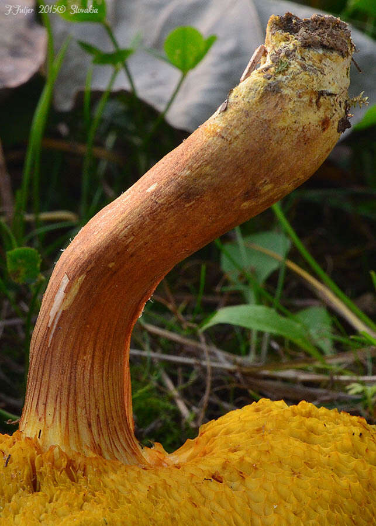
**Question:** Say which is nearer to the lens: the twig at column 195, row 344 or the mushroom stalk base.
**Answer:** the mushroom stalk base

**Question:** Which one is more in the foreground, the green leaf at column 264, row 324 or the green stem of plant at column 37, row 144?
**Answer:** the green leaf

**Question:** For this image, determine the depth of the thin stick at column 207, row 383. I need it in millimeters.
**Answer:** about 178 millimeters

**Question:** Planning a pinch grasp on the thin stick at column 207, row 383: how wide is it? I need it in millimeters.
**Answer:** about 1 millimeter

